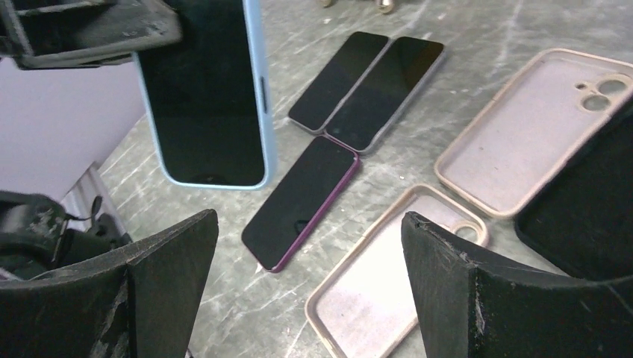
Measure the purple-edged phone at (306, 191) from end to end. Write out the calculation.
True size ≈ 14.5 cm
Endpoints: (256, 258), (341, 146)
Size in the image = √((341 − 256)² + (258 − 146)²) = 141 px
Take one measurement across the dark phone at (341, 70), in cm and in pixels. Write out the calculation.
True size ≈ 14.6 cm
Endpoints: (301, 126), (370, 33)
Size in the image = √((370 − 301)² + (126 − 33)²) = 116 px
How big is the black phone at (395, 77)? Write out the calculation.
True size ≈ 14.5 cm
Endpoints: (344, 142), (426, 40)
Size in the image = √((426 − 344)² + (142 − 40)²) = 131 px
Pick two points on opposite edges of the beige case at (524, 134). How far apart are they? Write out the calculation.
True size ≈ 15.8 cm
Endpoints: (463, 197), (601, 57)
Size in the image = √((601 − 463)² + (197 − 57)²) = 197 px
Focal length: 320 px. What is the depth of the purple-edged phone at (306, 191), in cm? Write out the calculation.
Distance = focal length × true size ÷ size in the image = 320 × 14.5 ÷ 141 = 32.9 cm
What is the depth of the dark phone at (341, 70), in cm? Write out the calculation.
Distance = focal length × true size ÷ size in the image = 320 × 14.6 ÷ 116 = 40.3 cm
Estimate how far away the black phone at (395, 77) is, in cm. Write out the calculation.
Distance = focal length × true size ÷ size in the image = 320 × 14.5 ÷ 131 = 35.4 cm
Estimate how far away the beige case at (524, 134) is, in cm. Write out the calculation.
Distance = focal length × true size ÷ size in the image = 320 × 15.8 ÷ 197 = 25.7 cm
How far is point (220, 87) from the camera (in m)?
0.17
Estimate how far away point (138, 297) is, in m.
0.09
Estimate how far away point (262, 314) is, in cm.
30.3
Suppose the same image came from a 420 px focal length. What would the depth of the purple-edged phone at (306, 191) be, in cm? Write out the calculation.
Distance = focal length × true size ÷ size in the image = 420 × 14.5 ÷ 141 = 43.2 cm
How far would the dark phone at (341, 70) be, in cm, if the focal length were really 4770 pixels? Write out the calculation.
Distance = focal length × true size ÷ size in the image = 4770 × 14.6 ÷ 116 = 600.4 cm
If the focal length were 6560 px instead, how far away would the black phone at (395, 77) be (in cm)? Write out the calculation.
Distance = focal length × true size ÷ size in the image = 6560 × 14.5 ÷ 131 = 726.1 cm
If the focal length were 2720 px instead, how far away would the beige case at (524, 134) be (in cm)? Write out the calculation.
Distance = focal length × true size ÷ size in the image = 2720 × 15.8 ÷ 197 = 218.2 cm
